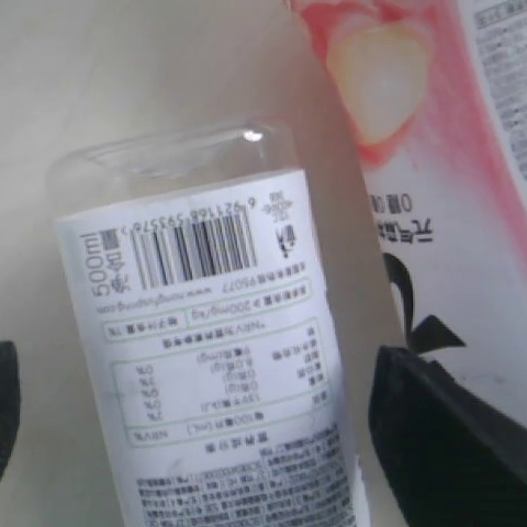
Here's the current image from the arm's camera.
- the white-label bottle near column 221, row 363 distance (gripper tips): 0.007 m
